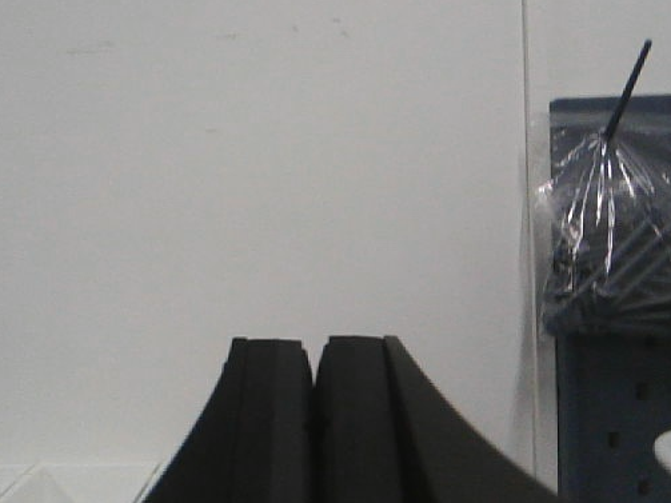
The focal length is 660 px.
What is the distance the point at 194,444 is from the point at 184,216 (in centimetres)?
78.6

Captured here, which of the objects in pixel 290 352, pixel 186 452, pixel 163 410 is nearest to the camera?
pixel 186 452

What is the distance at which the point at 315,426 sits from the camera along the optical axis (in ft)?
0.30

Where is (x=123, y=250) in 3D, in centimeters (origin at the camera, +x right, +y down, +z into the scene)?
(-27.5, -0.2, 85.0)

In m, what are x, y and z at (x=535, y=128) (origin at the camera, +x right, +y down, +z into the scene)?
(0.254, -0.157, 0.845)

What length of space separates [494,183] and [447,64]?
0.16 meters

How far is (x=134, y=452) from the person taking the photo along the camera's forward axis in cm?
86.8

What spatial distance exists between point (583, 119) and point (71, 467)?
0.79 m

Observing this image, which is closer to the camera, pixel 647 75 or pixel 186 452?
pixel 186 452

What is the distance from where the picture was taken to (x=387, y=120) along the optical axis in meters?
0.85

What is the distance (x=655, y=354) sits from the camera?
836 millimetres

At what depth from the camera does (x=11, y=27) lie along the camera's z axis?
0.83m

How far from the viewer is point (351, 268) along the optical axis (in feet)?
2.81

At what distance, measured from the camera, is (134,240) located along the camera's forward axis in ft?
2.79

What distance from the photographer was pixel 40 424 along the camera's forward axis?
86.3 centimetres

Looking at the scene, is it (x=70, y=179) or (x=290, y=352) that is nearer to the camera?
(x=290, y=352)

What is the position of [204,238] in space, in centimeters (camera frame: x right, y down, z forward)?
(-17.0, -1.7, 85.1)

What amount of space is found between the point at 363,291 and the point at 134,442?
1.162 ft

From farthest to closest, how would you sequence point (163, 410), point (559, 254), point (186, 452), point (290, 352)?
point (163, 410) > point (559, 254) > point (290, 352) > point (186, 452)

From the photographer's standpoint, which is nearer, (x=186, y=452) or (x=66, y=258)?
(x=186, y=452)

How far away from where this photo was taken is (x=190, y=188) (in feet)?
2.78

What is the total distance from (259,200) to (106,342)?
27.0cm

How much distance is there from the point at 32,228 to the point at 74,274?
0.261 feet
